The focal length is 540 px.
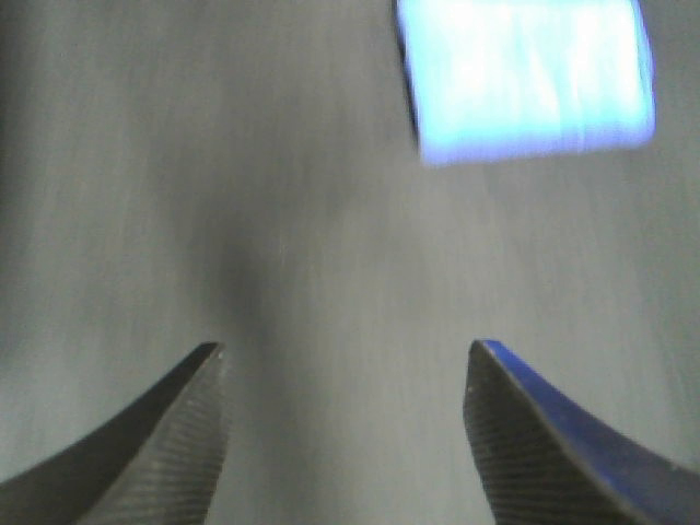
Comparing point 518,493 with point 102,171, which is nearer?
point 518,493

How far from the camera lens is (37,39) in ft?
1.12

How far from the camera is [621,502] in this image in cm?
6.3

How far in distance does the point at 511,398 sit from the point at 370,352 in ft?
0.93

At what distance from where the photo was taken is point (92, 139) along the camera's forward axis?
0.34m

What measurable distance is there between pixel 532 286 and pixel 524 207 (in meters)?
0.06

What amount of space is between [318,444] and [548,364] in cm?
17.6

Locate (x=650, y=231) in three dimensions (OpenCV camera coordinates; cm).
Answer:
(23.1, -0.6, 41.7)

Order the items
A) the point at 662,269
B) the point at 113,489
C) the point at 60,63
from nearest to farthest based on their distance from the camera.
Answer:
the point at 113,489, the point at 60,63, the point at 662,269

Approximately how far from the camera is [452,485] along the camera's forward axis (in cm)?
38.3

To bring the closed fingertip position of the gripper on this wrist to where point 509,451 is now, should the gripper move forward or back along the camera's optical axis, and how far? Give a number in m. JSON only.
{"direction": "back", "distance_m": 0.024}

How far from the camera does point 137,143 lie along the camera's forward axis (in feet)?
1.15

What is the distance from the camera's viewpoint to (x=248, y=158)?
1.189 ft

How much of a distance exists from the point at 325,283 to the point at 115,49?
0.20m

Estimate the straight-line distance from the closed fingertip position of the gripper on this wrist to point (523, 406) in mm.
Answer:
43

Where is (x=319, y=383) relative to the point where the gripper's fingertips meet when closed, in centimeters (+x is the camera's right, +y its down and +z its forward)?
(-1.9, 6.7, 24.7)

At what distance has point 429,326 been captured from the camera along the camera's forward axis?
0.38m

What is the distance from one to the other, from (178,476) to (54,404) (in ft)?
0.99

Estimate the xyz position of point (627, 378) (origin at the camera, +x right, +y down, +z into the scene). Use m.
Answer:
(0.210, 0.106, 0.410)

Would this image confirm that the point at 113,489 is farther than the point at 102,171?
No

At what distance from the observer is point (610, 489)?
0.07 m

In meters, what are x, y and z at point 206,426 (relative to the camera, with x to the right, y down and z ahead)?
(-0.026, 0.035, 0.100)

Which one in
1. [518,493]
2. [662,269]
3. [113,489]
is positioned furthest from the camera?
[662,269]

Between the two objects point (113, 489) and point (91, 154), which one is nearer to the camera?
point (113, 489)

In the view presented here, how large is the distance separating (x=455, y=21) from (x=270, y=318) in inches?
9.18

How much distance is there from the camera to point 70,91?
0.34m

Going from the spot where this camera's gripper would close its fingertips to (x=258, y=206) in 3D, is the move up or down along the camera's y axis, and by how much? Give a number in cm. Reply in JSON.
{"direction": "up", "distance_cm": 5.4}
